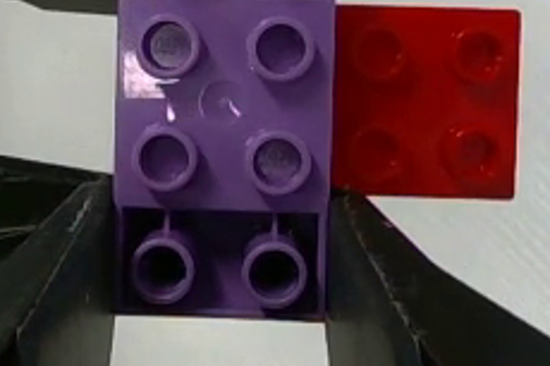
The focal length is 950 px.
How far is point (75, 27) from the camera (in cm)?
55.2
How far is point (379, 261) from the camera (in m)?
0.107
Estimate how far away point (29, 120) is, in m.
0.549
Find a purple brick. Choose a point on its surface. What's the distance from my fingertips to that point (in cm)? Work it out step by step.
Where the fingertips would meet: pixel (219, 207), depth ≈ 14.9 cm
Purple brick: pixel (223, 53), depth ≈ 13.5 cm
Ahead = object depth − fingertip depth = 13.5 − 14.9 = -1.4 cm
Right of the fingertips ≈ 0.1 cm
Down from the fingertips ≈ -2.4 cm
Straight-line distance = √(ahead² + right² + down²) = √((-1.4)² + 0.1² + (-2.4)²) = 2.8 cm
